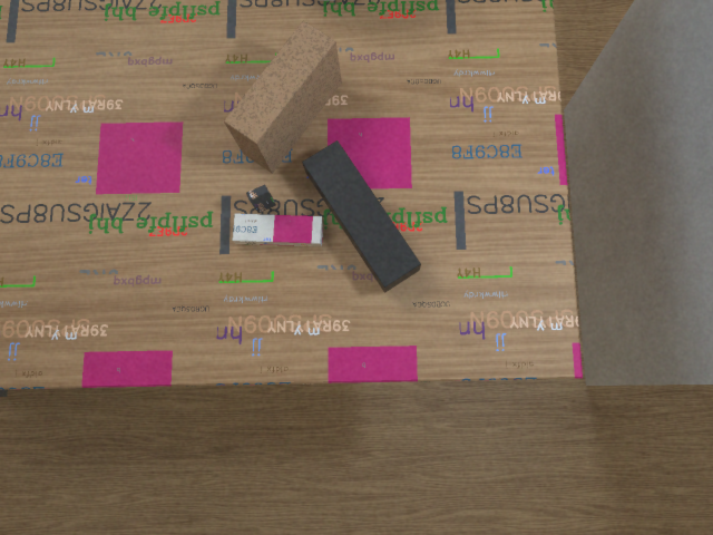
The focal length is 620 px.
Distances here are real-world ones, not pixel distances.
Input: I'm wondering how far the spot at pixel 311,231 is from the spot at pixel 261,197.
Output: 0.067m
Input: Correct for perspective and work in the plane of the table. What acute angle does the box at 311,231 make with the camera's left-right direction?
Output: 3 deg
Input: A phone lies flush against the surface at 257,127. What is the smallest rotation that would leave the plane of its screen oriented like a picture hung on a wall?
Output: 89 deg
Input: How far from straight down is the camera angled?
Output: 11 deg
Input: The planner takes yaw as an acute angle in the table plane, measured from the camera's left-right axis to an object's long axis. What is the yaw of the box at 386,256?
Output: 57 deg
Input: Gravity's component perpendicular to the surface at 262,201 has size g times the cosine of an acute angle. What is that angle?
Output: 89 deg
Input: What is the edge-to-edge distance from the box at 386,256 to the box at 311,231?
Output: 0.013m
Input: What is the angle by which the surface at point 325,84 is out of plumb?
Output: 0 deg
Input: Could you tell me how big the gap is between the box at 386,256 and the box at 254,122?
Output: 0.033m
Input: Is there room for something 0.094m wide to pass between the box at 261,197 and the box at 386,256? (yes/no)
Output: No
